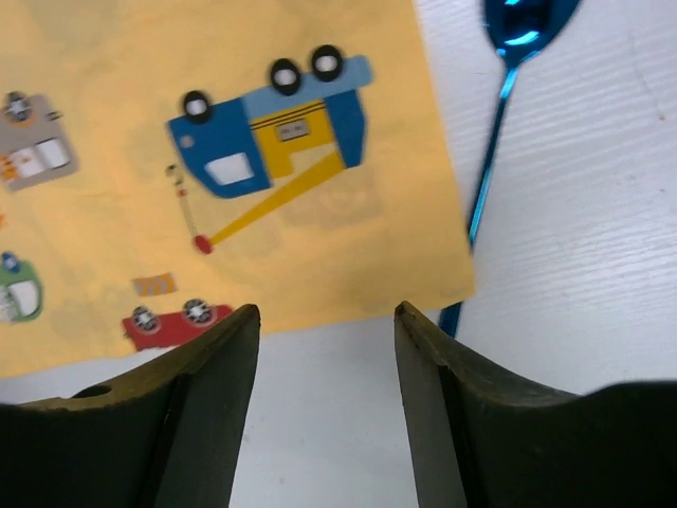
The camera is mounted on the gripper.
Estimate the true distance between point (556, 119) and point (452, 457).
17.3 cm

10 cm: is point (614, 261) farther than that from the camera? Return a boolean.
true

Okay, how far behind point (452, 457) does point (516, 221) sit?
14.0 cm

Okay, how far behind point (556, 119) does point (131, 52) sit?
4.2 cm

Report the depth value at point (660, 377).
22.0 cm

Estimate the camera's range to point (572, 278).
21.3 cm

